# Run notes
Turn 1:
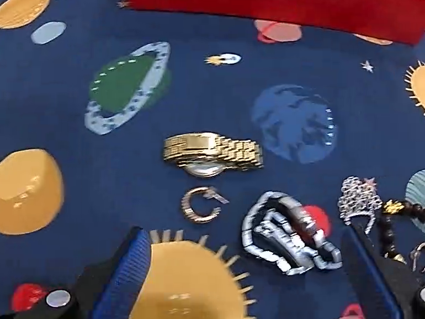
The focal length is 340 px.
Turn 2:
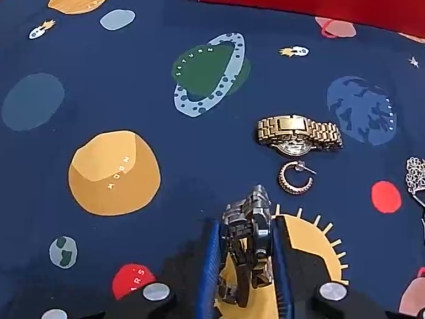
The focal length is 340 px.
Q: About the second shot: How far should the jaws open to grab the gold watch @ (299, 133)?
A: About 2.3 cm.
